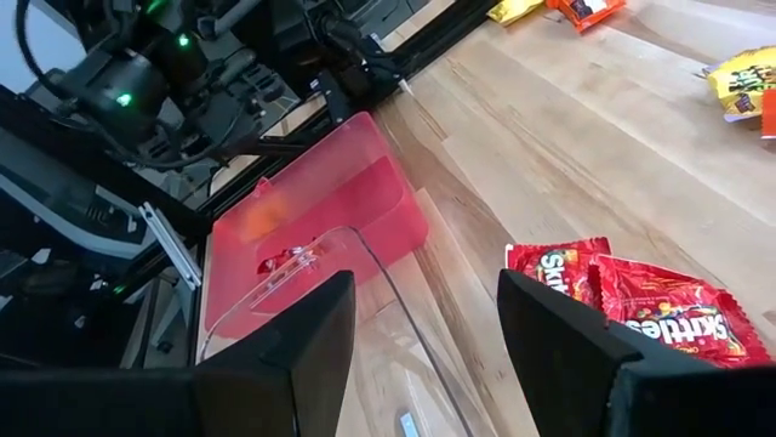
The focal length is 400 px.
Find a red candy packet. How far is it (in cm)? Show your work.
Location: (555, 262)
Opposite edges: (505, 253), (588, 270)
Size in the image = √((588 - 505)² + (270 - 253)²) = 85 px
Real size ≈ 5.9 cm
Distance from the camera = focal length · real size / size in the image = 400 · 5.9 / 85 = 27.8 cm
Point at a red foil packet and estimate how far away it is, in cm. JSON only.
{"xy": [685, 313], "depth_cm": 22.9}
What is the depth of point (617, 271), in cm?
25.7
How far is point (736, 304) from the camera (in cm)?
23.2
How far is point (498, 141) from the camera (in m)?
0.425
